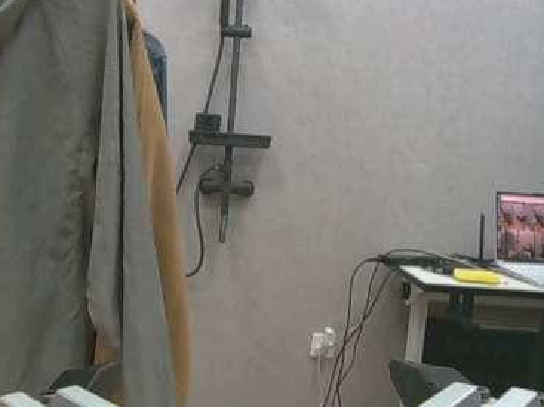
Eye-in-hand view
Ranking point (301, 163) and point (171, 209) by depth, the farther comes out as point (301, 163).
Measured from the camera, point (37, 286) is 2.1 feet away.
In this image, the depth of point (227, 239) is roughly 6.9 feet.
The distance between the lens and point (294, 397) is 7.0 feet.
